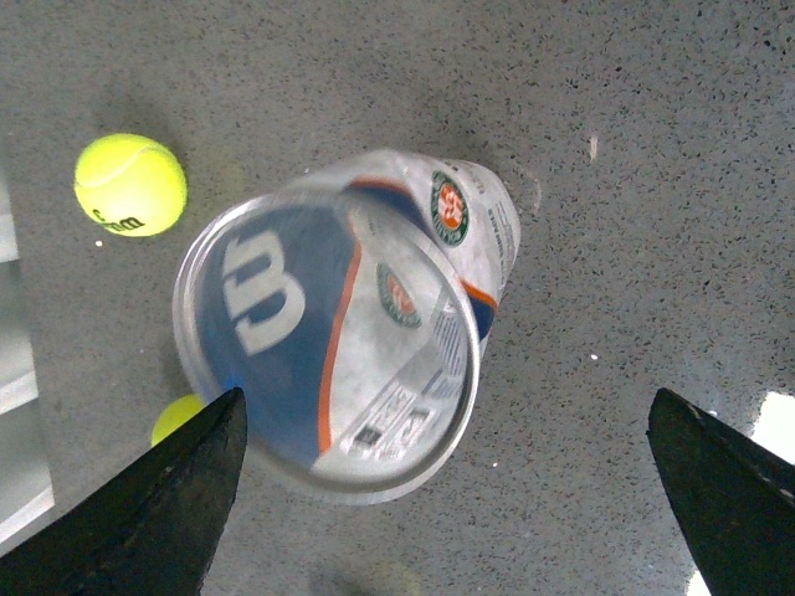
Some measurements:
How far is the ball at <131, 186> from the end of the gripper fingers? Reply in plain English.
Answer: Measured from the fingertips, the ball at <131, 186> is 0.292 metres away.
